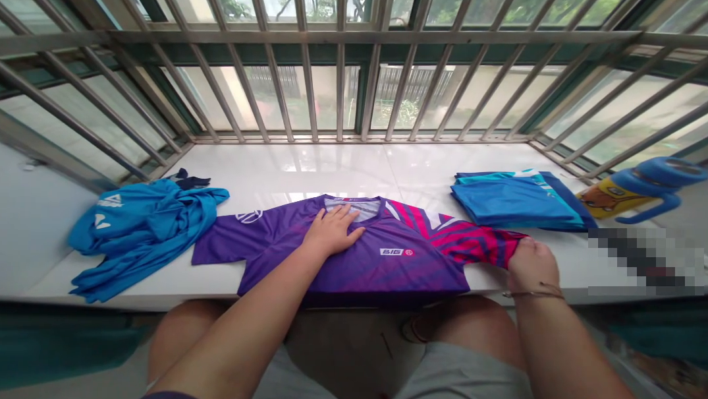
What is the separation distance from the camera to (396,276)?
1.527 ft

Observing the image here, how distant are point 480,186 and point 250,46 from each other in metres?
0.830

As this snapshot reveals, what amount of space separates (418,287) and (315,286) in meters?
0.213

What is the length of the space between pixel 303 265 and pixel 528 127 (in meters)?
1.142

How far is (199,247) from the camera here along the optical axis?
0.472 m

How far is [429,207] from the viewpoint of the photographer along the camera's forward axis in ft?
2.010

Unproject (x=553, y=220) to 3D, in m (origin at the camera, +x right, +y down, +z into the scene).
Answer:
(0.465, 0.063, 0.528)

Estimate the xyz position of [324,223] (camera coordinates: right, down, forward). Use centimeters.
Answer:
(-7.5, 7.6, 50.0)

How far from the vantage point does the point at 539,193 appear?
562 millimetres

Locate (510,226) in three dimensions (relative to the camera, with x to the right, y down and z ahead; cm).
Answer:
(38.4, 8.5, 54.9)

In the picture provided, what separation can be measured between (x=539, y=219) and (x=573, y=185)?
398mm

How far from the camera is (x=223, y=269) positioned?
1.465 feet

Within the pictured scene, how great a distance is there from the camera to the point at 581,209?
1.860ft

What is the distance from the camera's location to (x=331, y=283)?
44.5 cm

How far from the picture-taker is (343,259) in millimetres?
485

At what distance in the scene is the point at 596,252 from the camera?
0.653m

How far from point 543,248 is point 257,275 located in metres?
0.582
